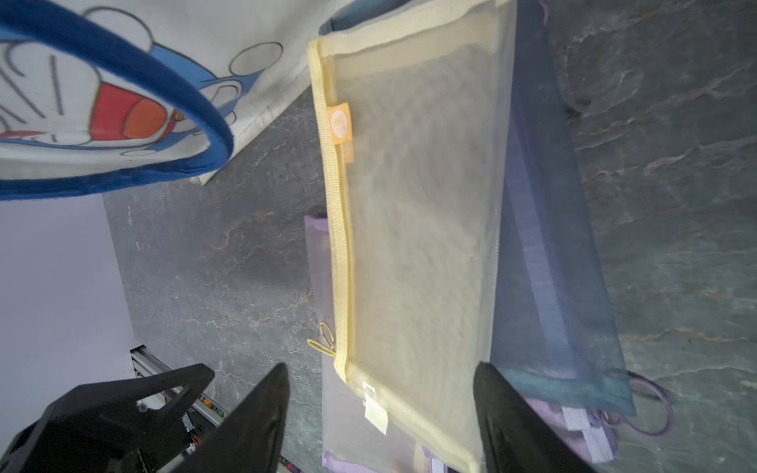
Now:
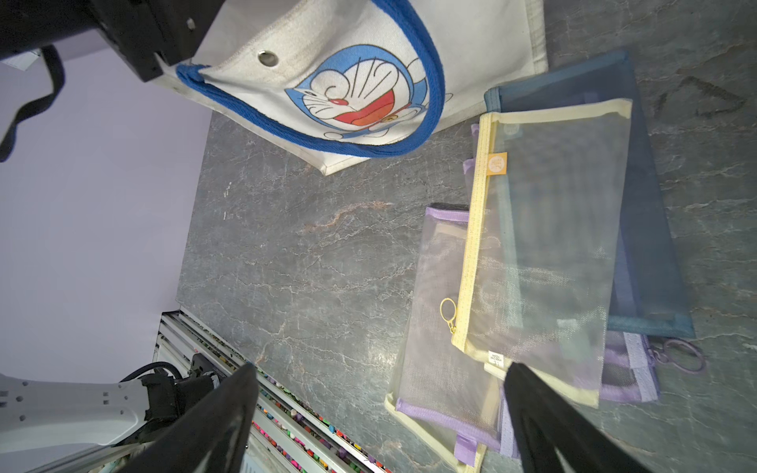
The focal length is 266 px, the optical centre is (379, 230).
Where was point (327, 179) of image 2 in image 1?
[205, 189]
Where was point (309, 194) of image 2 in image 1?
[196, 212]
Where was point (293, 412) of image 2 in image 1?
hidden
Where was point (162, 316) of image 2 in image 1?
[131, 353]
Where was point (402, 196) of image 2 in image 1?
[281, 202]
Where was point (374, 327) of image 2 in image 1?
[296, 363]
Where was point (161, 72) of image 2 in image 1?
moved
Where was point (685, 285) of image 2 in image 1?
[648, 298]
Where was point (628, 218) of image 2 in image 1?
[557, 199]
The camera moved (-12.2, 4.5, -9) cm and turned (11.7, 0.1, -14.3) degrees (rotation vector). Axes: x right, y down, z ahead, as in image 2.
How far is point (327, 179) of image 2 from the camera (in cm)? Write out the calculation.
Same point in image 1: (205, 189)
Lens distortion: small
With the camera's turn undone = (205, 189) rotated by (-11.7, -0.1, 14.3) degrees = (217, 202)
Shift in x = 217 - 327 = -110 px
Pixels from centre = 217 - 379 = -162 px
Depth = (focal length * move right - pixels from centre * move ahead) / shift = (266 * (-12.2) - (-162) * (-9)) / (-110) = (-3245.2 - 1458) / (-110) = -4703.2 / (-110) = 42.8 cm
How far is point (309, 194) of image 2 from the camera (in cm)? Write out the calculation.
Same point in image 1: (196, 212)
Lens distortion: small
With the camera's turn undone = (196, 212) rotated by (-11.7, -0.1, 14.3) degrees = (201, 221)
Shift in x = 201 - 309 = -108 px
Pixels from centre = 201 - 379 = -178 px
Depth = (focal length * move right - pixels from centre * move ahead) / shift = (266 * (-12.2) - (-178) * (-9)) / (-108) = (-3245.2 - 1602) / (-108) = -4847.2 / (-108) = 44.9 cm
